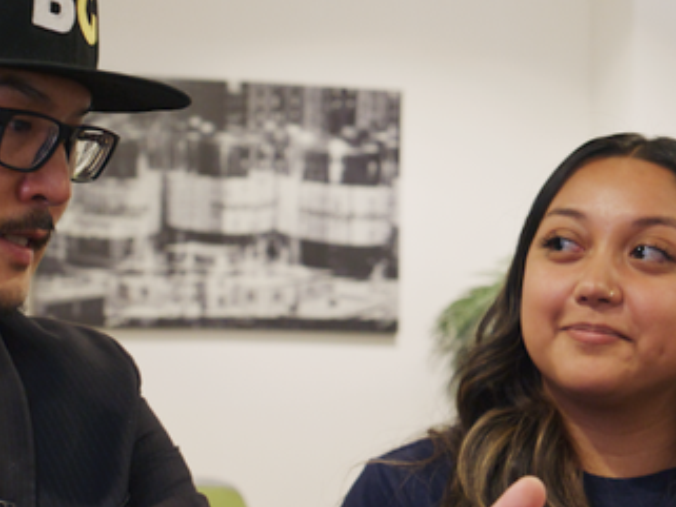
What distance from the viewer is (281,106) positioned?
5758 mm

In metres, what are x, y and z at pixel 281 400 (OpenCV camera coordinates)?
(-0.22, 0.58, 5.64)

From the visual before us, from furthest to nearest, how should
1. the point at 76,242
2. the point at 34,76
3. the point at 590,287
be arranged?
the point at 76,242
the point at 590,287
the point at 34,76

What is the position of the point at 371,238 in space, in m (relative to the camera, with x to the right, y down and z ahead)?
(0.13, -0.06, 5.77)

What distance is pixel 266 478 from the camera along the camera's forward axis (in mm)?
5593

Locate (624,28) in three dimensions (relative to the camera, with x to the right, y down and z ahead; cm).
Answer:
(115, -90, 588)

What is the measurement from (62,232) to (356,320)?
3.93 ft

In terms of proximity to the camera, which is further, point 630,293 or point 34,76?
point 630,293

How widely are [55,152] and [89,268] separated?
4092mm

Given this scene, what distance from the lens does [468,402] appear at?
6.53 feet

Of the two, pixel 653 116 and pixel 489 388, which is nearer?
pixel 489 388

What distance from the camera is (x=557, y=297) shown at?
6.20 feet

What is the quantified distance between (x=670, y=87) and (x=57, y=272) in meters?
2.53

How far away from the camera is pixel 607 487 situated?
1.84 meters

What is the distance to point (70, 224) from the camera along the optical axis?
549 centimetres

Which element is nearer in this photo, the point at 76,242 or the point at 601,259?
the point at 601,259

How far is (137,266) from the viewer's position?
5551mm

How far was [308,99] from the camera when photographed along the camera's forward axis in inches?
228

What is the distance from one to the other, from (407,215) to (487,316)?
3.81 m

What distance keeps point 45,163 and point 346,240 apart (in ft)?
14.1

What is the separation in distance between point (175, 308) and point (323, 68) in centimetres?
114

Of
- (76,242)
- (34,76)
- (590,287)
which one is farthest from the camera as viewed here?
(76,242)

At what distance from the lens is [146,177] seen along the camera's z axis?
5.59 meters
